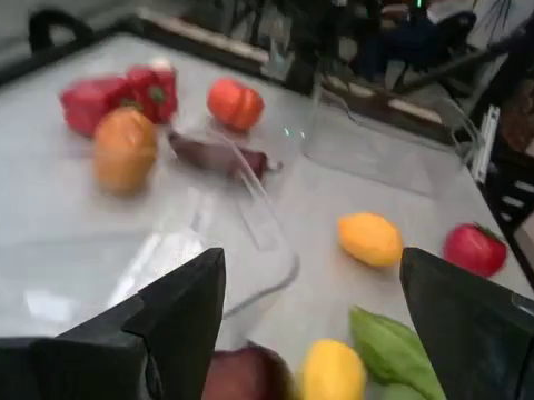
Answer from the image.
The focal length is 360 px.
Q: To drag the lemon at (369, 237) toward the middle of the image, which side of it do you hold, left or right?
(1) right
(2) left
A: (2) left
Q: To open up the sideways distance to the lemon, should the arm shift left or right as seen by the wrist camera?
(1) left
(2) right
A: (1) left
